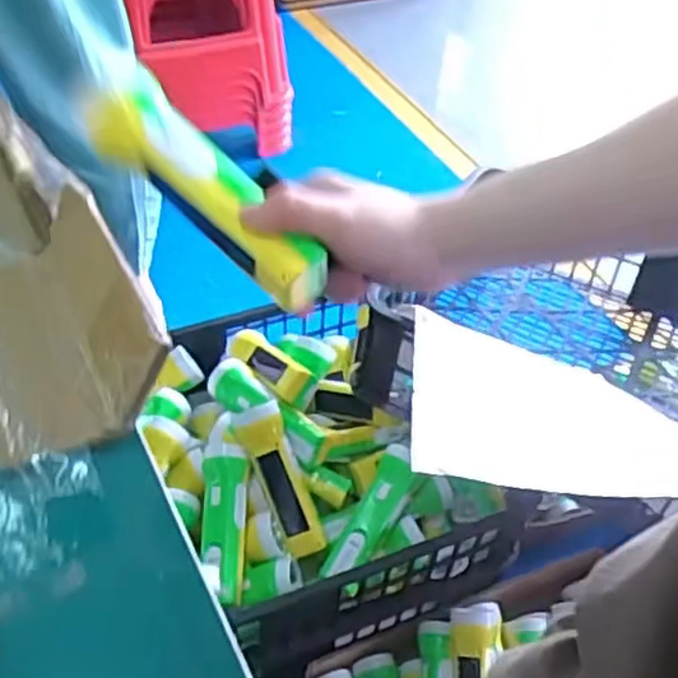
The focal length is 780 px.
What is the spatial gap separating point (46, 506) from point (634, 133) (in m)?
0.316

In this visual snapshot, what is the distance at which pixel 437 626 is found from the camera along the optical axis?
2.928 feet

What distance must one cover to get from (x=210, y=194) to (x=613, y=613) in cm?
28.3

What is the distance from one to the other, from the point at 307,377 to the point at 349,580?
0.222 meters

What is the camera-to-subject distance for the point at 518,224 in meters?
0.407

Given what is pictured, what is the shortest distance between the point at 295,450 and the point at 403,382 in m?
0.140

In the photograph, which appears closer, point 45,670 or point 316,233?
point 45,670

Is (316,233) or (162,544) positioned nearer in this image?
(162,544)

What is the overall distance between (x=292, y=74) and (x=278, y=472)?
107.7 centimetres

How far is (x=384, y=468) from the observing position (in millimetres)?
862

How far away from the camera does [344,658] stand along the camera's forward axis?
0.905 m

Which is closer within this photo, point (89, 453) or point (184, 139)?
point (89, 453)

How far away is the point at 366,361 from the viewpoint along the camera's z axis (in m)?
0.859

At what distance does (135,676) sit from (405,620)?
0.727 m

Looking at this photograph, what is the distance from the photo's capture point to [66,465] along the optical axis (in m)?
0.294

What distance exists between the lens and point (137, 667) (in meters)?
0.248

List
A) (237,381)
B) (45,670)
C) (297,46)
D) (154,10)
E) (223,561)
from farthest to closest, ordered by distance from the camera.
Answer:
(297,46) → (154,10) → (237,381) → (223,561) → (45,670)

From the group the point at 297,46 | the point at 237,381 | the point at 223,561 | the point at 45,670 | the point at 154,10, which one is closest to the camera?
the point at 45,670

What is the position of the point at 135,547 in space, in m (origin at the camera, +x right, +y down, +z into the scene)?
(-0.072, 0.074, 0.277)

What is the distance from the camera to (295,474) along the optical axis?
839mm

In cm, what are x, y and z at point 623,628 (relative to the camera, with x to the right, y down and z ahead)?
(10.4, 10.5, 28.2)

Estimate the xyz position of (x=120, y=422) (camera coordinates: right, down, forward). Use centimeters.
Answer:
(-8.4, 3.2, 30.4)

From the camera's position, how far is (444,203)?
1.376ft
